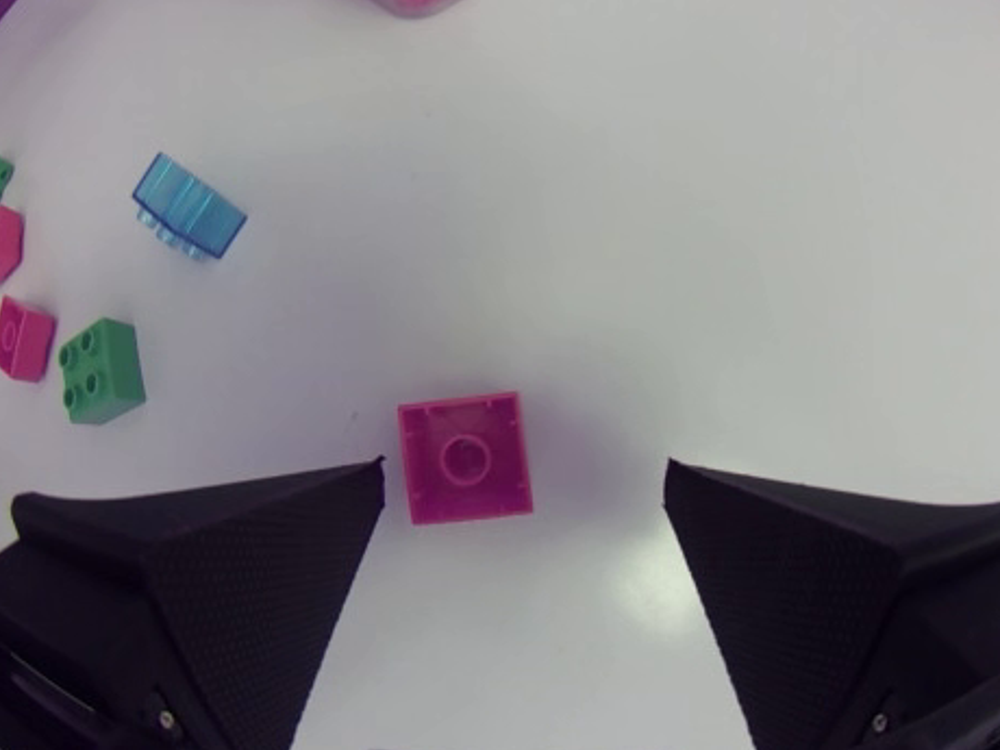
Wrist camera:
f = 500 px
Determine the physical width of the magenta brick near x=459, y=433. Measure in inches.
1.2
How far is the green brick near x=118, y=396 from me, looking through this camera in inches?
5.1
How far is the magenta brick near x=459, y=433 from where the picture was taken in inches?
5.0
